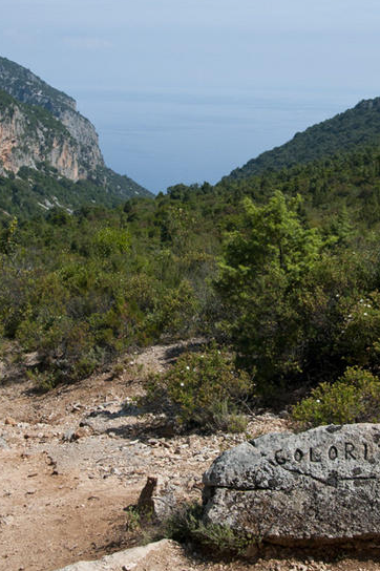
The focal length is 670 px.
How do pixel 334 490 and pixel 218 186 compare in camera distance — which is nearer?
pixel 334 490

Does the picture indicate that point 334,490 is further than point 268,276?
No

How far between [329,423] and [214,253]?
49.0 ft

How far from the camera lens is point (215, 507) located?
17.4 feet

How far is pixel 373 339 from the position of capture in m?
8.09

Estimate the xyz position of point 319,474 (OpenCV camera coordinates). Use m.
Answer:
(0.97, 1.40, 5.12)

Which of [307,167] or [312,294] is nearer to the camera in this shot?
[312,294]

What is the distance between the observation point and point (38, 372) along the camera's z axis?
1272cm

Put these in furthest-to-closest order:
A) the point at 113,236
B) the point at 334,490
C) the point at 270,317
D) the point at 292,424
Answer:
the point at 113,236 > the point at 270,317 > the point at 292,424 > the point at 334,490

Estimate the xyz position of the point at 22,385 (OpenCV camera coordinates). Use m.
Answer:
(-3.03, 1.79, 12.55)

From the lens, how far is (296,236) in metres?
12.0

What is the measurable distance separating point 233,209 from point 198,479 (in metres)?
38.6

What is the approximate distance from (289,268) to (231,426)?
13.3 ft

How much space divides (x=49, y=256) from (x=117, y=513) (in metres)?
20.8

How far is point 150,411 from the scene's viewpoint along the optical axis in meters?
9.44

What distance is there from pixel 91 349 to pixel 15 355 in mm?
1895

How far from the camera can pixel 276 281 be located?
9.82 m

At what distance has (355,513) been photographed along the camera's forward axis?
5.02 metres

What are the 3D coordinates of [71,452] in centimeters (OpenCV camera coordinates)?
(-150, 211, 887)

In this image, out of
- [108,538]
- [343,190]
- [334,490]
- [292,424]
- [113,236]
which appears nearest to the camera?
[334,490]

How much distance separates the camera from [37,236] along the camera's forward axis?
39967mm

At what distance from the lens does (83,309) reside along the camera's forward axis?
47.2ft

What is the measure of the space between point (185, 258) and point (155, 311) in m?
6.37
